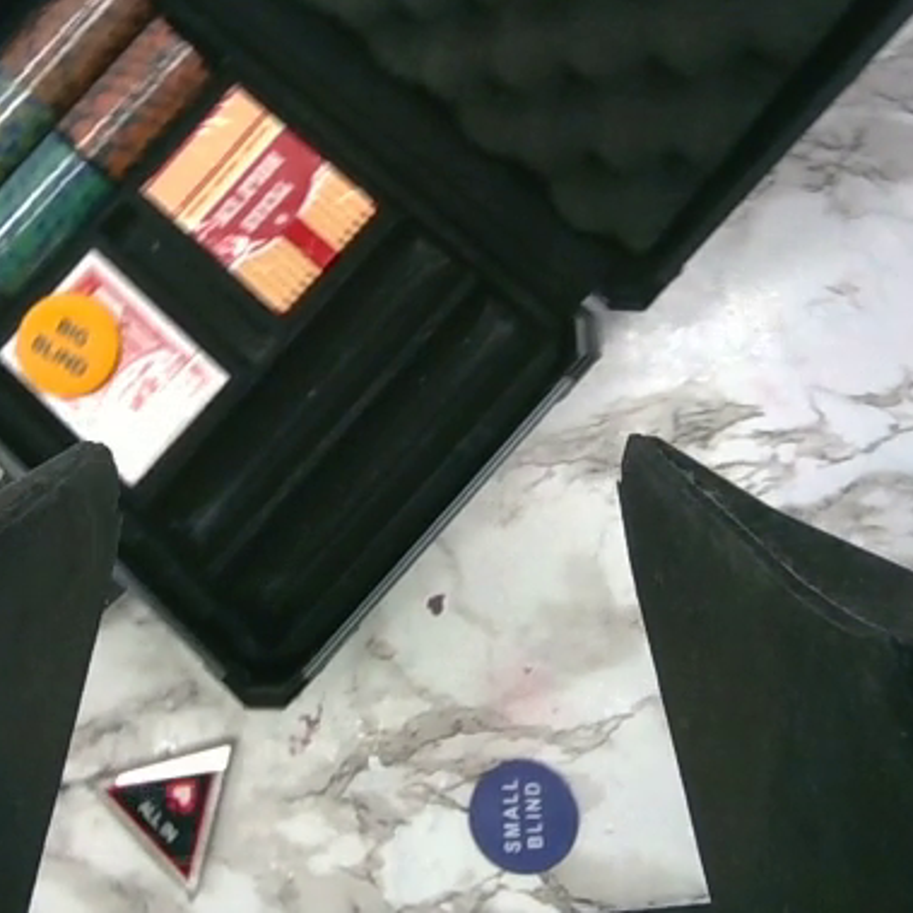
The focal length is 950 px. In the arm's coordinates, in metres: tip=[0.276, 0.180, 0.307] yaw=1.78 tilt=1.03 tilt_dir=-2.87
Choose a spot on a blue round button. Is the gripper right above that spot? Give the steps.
Blue round button: pixel (523, 815)
Where the gripper would land: (465, 480)
Gap right in the picture ≈ 0.019 m
Gap up in the picture ≈ -0.147 m
Picture right, in the arm's axes = (cos(yaw), sin(yaw)) = (cos(1.78), sin(1.78)) = (-0.208, 0.978)
Picture up, in the arm's axes = (-sin(yaw), cos(yaw)) = (-0.978, -0.208)
Move = gap right * picture right + gap up * picture up = 0.019 * (-0.208, 0.978) + (-0.147) * (-0.978, -0.208) = (0.140, 0.049) m
New position = tip + move = (0.276, 0.180) + (0.140, 0.049) = (0.416, 0.229) m
Length of the move = sqrt(0.140^2 + 0.049^2) = 0.148 m
Lined up (within 0.02 m)? 0.148 >= 0.02, so no
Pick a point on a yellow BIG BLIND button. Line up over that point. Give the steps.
Yellow BIG BLIND button: pixel (68, 336)
Where the gripper would land: (465, 480)
Gap right in the picture ≈ -0.180 m
Gap up in the picture ≈ 0.068 m
Picture right, in the arm's axes = (cos(yaw), sin(yaw)) = (cos(1.78), sin(1.78)) = (-0.208, 0.978)
Picture up, in the arm's axes = (-sin(yaw), cos(yaw)) = (-0.978, -0.208)
Move = gap right * picture right + gap up * picture up = -0.180 * (-0.208, 0.978) + 0.068 * (-0.978, -0.208) = (-0.029, -0.190) m
New position = tip + move = (0.276, 0.180) + (-0.029, -0.190) = (0.247, -0.010) m
Length of the move = sqrt((-0.029)^2 + (-0.190)^2) = 0.192 m
Lined up already (within 0.02 m)? 0.192 >= 0.02, so no
